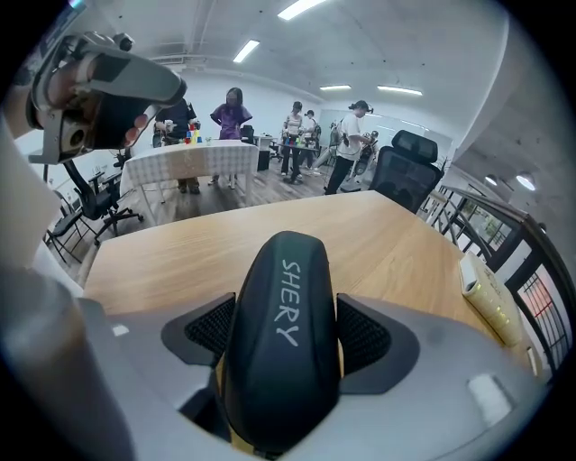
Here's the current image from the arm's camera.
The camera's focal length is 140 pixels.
### From the camera's viewpoint, is the point at (266, 106) closer in than the point at (372, 183)?
No.

### From the camera's viewpoint, is the point at (304, 168) closer in than the point at (381, 219)?
No.

### From the camera's viewpoint, is the point at (238, 236) closer in than the point at (292, 136)?
Yes.

### Depth to the point at (261, 143), please. Answer in a sentence.
It's roughly 14.8 feet from the lens.

